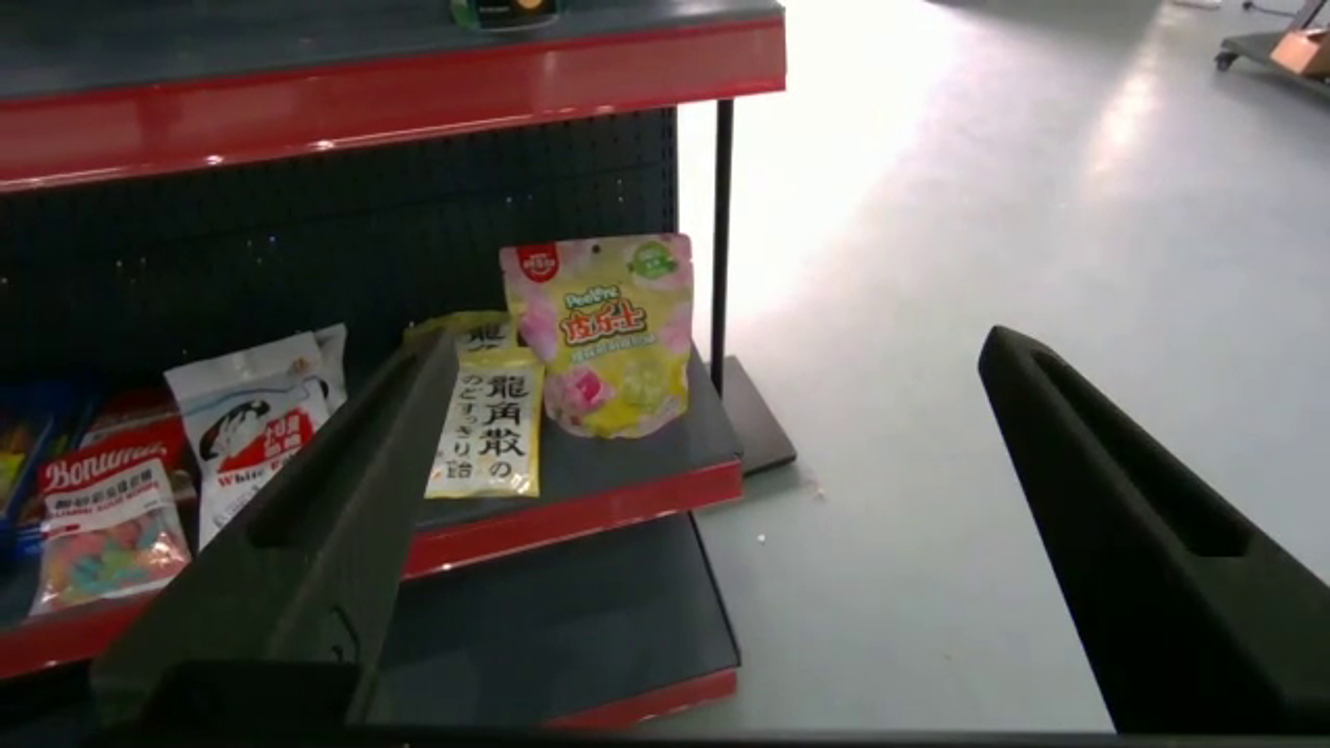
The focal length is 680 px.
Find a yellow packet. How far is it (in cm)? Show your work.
Position in the image: (597, 289)
Endpoints: (527, 343), (691, 333)
Size in pixels = √((691 - 527)² + (343 - 333)²) = 164 px
Actual size ≈ 15.6 cm
Distance = focal length × actual size / size in pixels = 680 × 15.6 / 164 = 64.7 cm
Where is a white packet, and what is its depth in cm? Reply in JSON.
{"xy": [252, 402], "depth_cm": 68.1}
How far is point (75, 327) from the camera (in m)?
0.711
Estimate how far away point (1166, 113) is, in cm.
237.4
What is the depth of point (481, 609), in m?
1.001
